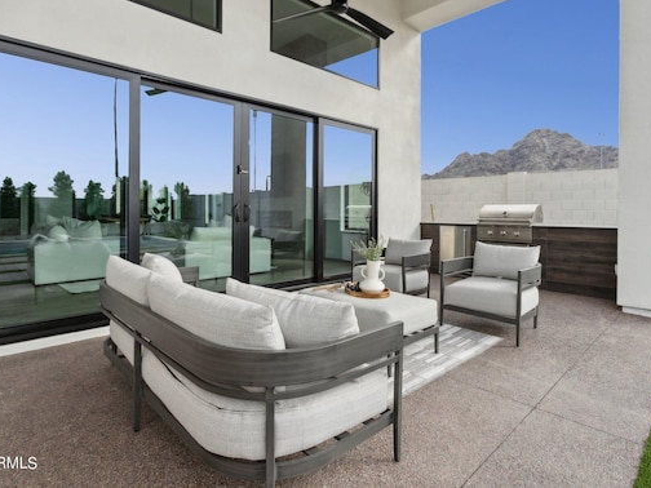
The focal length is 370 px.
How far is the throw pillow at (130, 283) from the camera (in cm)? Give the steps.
Endpoints: (110, 255), (147, 305)
True size ≈ 33.9 cm
Size in the image = √((147 − 110)² + (305 − 255)²) = 62 px
Distance from the camera = focal length × true size ÷ size in the image = 370 × 33.9 ÷ 62 = 202.3 cm
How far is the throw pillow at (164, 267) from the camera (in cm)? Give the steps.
Endpoints: (141, 260), (182, 275)
True size ≈ 28.4 cm
Size in the image = √((182 − 141)² + (275 − 260)²) = 44 px
Distance from the camera = focal length × true size ÷ size in the image = 370 × 28.4 ÷ 44 = 238.8 cm
